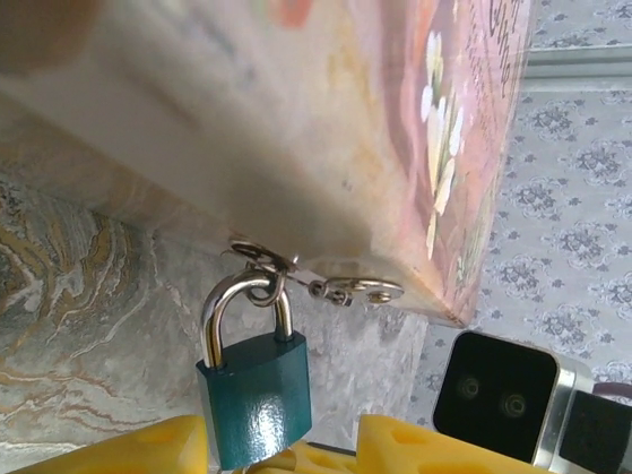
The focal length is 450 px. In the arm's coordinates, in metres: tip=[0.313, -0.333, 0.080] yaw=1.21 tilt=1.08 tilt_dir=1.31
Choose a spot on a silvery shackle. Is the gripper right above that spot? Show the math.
Silvery shackle: pixel (216, 316)
Where the gripper would land: (79, 361)
Error right in the image ≈ -0.005 m (measured in the arm's xy plane; from this camera angle, the point appears right of the landing spot)
Error up in the image ≈ 0.027 m
Image right, in the arm's axes = (cos(yaw), sin(yaw)) = (cos(1.21), sin(1.21)) = (0.353, 0.936)
Image up, in the arm's axes = (-sin(yaw), cos(yaw)) = (-0.936, 0.353)
Move = error right × image right + error up × image up = -0.005 × (0.353, 0.936) + 0.027 × (-0.936, 0.353) = (-0.027, 0.005) m
New position = tip + move = (0.313, -0.333) + (-0.027, 0.005) = (0.286, -0.328) m
Length of the move = √((-0.027)² + 0.005²) = 0.027 m
Lined up (within 0.02 m)? 0.027 ≥ 0.02, so no
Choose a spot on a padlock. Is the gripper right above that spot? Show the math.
Padlock: pixel (257, 396)
Where the gripper would land: (79, 361)
Error right in the image ≈ -0.001 m
Error up in the image ≈ 0.009 m (measured in the arm's xy plane; from this camera angle, the point appears below the landing spot)
Image right, in the arm's axes = (cos(yaw), sin(yaw)) = (cos(1.21), sin(1.21)) = (0.353, 0.936)
Image up, in the arm's axes = (-sin(yaw), cos(yaw)) = (-0.936, 0.353)
Move = error right × image right + error up × image up = -0.001 × (0.353, 0.936) + 0.009 × (-0.936, 0.353) = (-0.009, 0.002) m
New position = tip + move = (0.313, -0.333) + (-0.009, 0.002) = (0.304, -0.331) m
Length of the move = √((-0.009)² + 0.002²) = 0.009 m
Lined up (within 0.02 m)? 0.009 < 0.02, so yes
